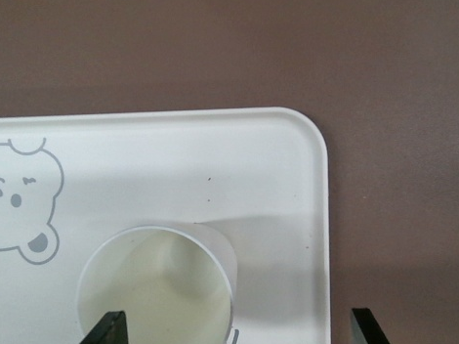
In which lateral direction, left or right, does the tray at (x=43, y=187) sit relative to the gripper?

Left

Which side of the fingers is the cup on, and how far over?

56 mm to the left

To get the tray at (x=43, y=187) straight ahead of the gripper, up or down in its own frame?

Up

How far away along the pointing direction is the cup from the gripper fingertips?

~96 mm

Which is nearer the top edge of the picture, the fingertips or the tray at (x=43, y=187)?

The tray at (x=43, y=187)

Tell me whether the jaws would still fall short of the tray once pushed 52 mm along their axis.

Yep

